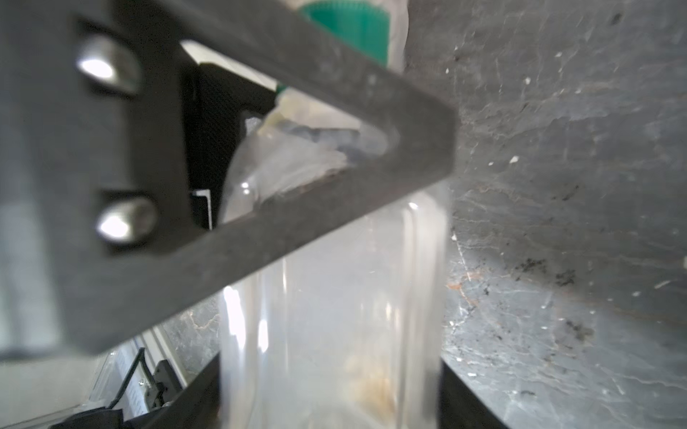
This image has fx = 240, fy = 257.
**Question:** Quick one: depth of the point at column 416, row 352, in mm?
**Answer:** Around 78 mm

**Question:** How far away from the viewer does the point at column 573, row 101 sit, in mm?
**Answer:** Around 205 mm

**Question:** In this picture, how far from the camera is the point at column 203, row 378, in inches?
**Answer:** Around 2.7 in

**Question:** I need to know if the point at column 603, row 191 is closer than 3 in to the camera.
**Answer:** No

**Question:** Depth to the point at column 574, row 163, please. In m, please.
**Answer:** Around 0.196 m

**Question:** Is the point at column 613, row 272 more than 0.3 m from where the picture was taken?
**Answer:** No

